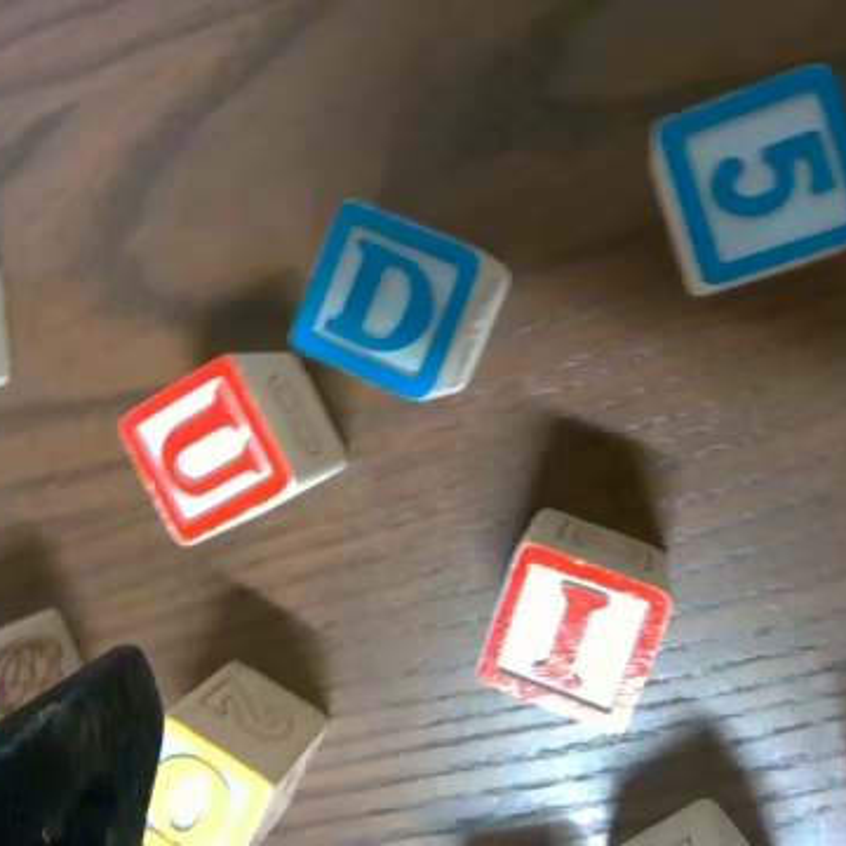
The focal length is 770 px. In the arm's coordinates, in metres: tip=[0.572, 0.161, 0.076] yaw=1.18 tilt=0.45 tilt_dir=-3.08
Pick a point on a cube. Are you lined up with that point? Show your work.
Cube: pixel (583, 600)
Going straight down, the gripper lands at: (539, 600)
Gap right in the picture ~ 0.008 m
Gap up in the picture ~ 0.001 m
Picture right, in the arm's axes = (cos(yaw), sin(yaw)) = (cos(1.18), sin(1.18)) = (0.381, 0.925)
Picture up, in the arm's axes = (-sin(yaw), cos(yaw)) = (-0.925, 0.381)
Move = gap right * picture right + gap up * picture up = 0.008 * (0.381, 0.925) + 0.001 * (-0.925, 0.381) = (0.002, 0.008) m
Target = tip + move = (0.572, 0.161) + (0.002, 0.008) = (0.574, 0.169) m
Distance to move = sqrt(0.002**2 + 0.008**2) = 0.008 m
Lined up (within 0.02 m)? 0.008 < 0.02, so yes
